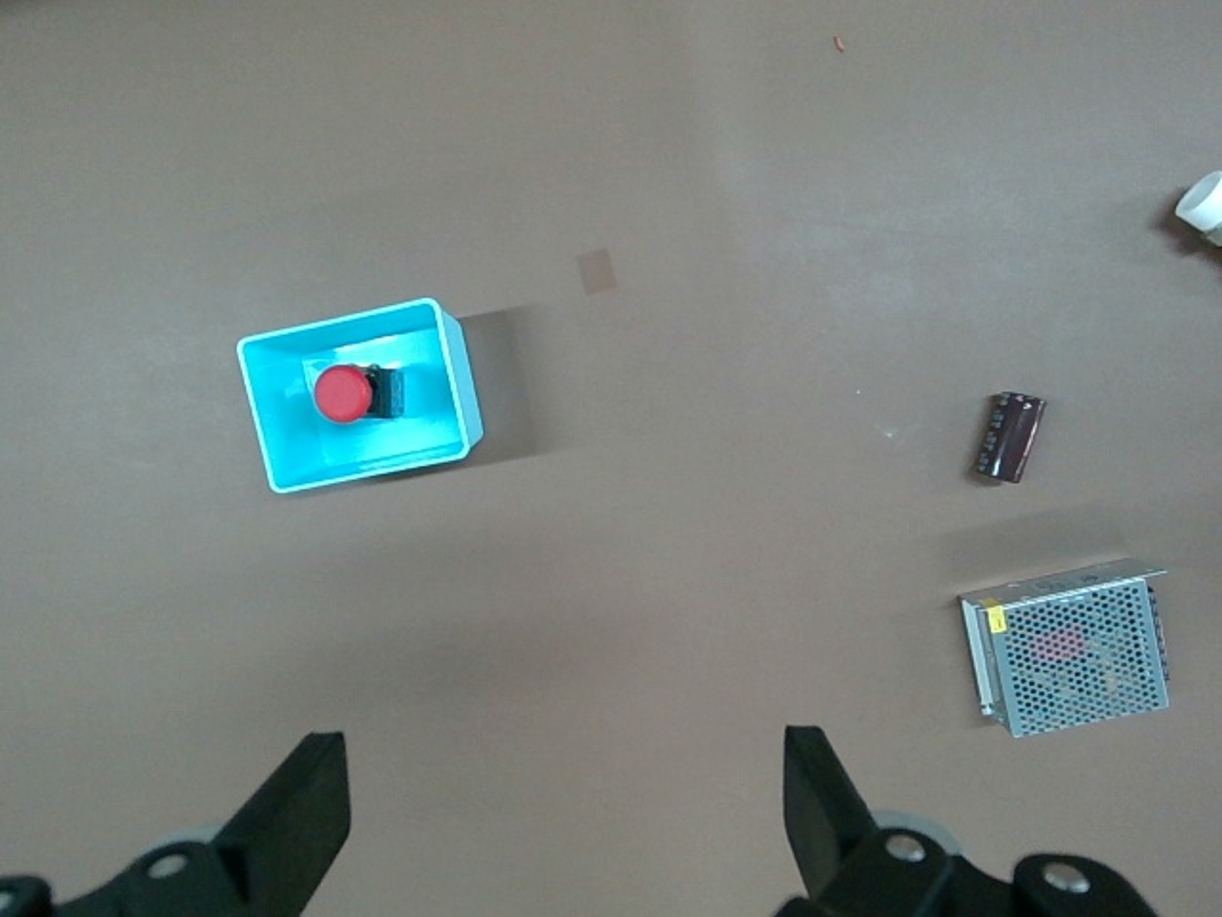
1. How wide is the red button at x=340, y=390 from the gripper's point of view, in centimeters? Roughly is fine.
4 centimeters
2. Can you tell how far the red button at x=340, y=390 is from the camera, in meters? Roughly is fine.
0.49 meters
